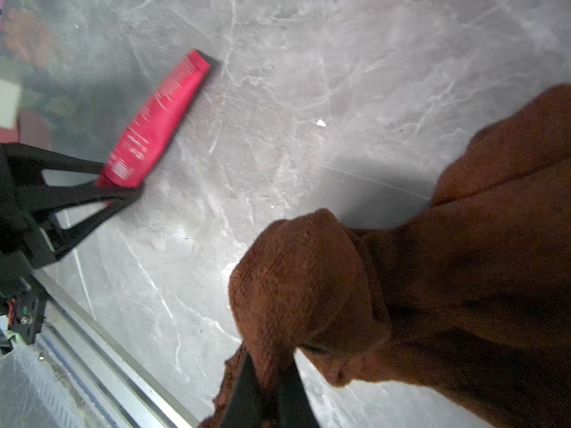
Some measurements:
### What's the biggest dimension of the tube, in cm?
~13.0 centimeters.

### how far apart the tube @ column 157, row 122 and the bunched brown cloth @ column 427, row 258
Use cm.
~20.2 centimeters.

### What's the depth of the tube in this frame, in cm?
~19.7 centimeters.

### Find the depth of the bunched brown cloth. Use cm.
~10.6 centimeters.

